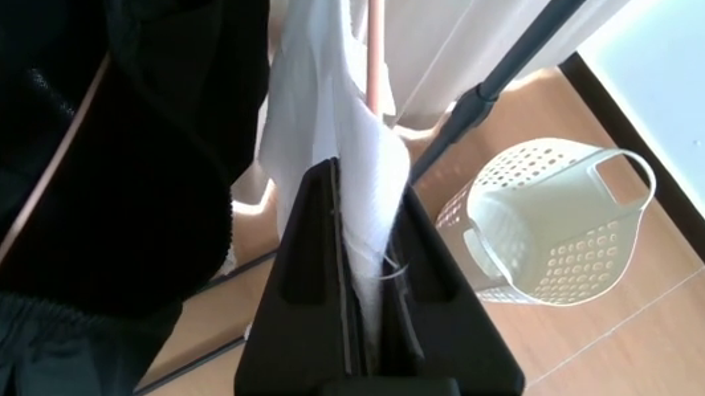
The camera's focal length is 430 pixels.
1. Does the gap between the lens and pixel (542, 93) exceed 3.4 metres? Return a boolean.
False
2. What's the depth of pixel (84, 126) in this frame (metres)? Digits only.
0.209
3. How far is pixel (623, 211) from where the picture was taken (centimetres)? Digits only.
102.7
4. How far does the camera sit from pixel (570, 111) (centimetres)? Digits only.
145.2
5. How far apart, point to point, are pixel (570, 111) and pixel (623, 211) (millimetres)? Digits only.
535
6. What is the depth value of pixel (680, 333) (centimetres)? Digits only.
130.1
